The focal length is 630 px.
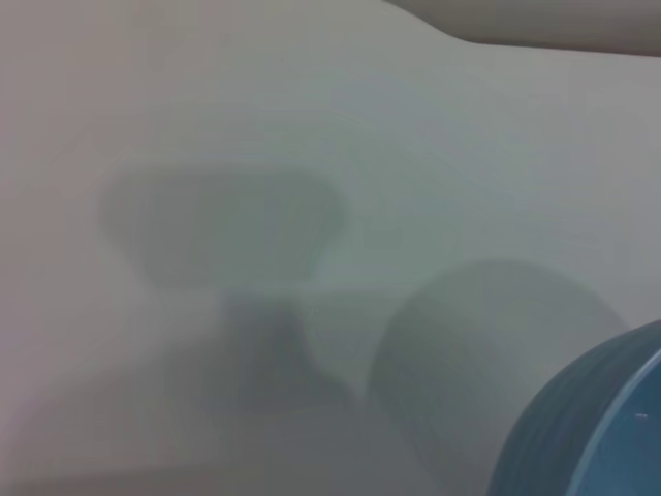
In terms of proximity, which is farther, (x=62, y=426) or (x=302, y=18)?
(x=302, y=18)

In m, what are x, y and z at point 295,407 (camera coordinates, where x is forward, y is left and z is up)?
(0.256, 0.011, -0.064)

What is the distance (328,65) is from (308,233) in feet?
0.311

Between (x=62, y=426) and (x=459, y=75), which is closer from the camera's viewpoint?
(x=62, y=426)

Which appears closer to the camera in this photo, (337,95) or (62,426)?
(62,426)

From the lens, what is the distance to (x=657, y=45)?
415mm

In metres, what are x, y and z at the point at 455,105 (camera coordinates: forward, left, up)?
(0.331, -0.069, 0.076)

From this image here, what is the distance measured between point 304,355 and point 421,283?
0.215 ft

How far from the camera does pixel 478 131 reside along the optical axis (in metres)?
0.328

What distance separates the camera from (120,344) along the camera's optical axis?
0.823ft

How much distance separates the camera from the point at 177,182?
28.1 cm

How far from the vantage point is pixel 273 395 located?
10.09 inches

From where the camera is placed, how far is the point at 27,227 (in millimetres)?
259

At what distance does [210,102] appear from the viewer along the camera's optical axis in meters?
0.299

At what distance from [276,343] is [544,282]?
0.134m

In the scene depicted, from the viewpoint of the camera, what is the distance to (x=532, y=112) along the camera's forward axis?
1.115ft

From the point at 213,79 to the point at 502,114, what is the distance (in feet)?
0.497

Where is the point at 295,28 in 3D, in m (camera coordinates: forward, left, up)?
(0.326, 0.014, 0.115)

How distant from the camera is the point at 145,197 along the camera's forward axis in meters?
0.275

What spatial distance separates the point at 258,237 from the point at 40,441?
0.117 meters

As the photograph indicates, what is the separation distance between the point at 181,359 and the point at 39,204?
0.289ft
